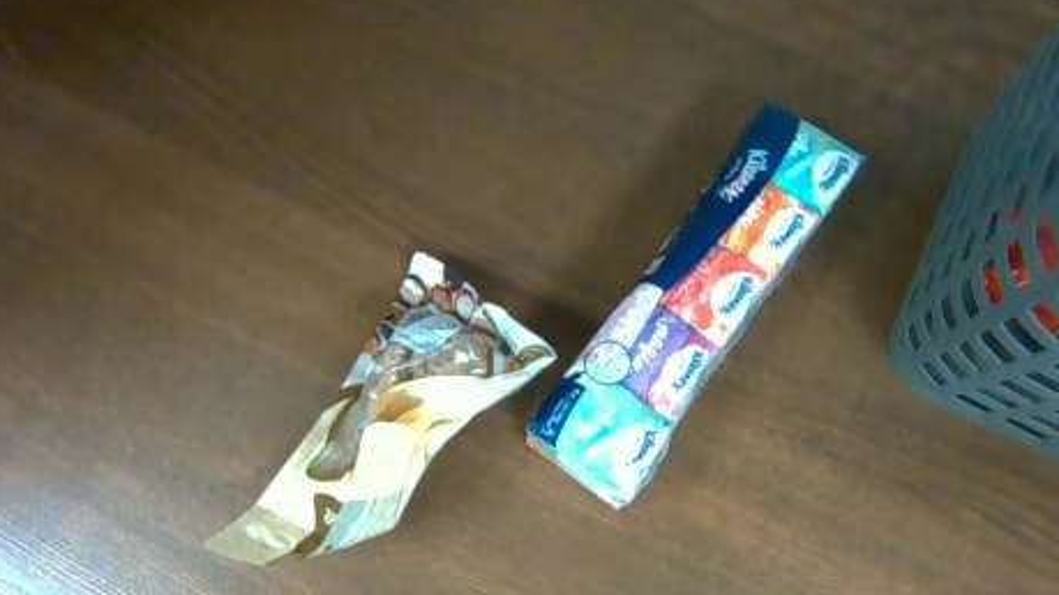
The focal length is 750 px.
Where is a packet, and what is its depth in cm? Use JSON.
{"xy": [453, 356], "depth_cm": 43.4}
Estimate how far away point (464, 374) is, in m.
0.43
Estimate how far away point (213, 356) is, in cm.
48.3
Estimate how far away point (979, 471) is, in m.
0.48
